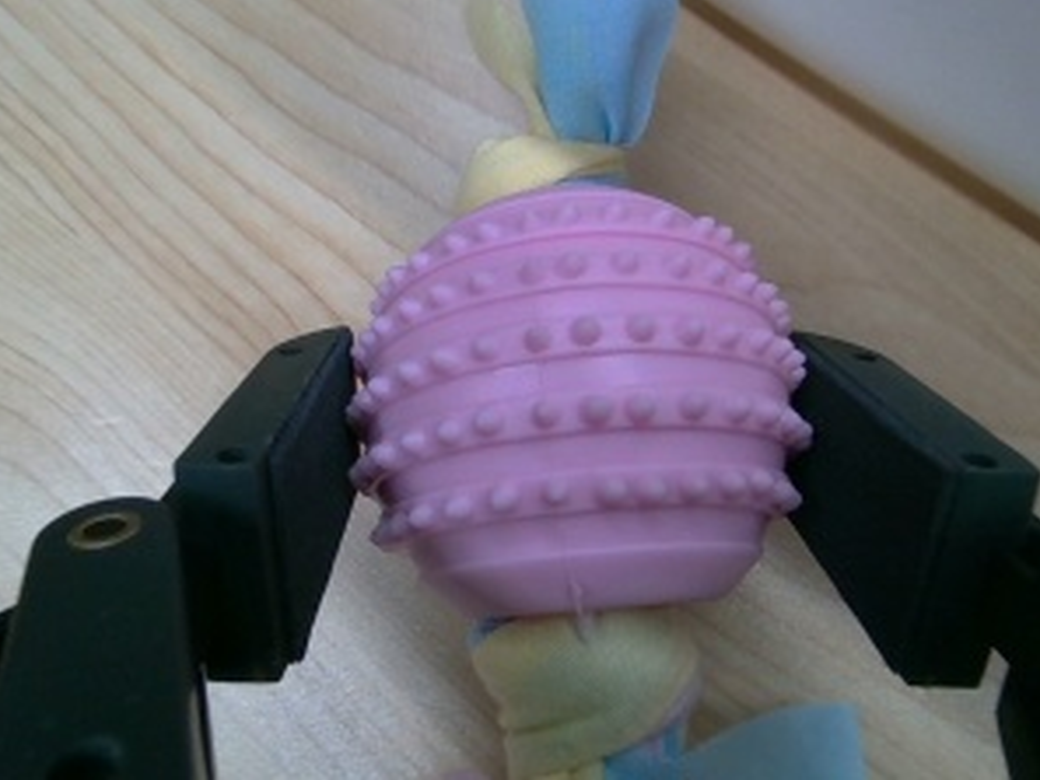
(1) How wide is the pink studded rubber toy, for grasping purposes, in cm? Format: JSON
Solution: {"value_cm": 5.2}
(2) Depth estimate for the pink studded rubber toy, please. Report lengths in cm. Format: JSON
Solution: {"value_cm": 7.4}
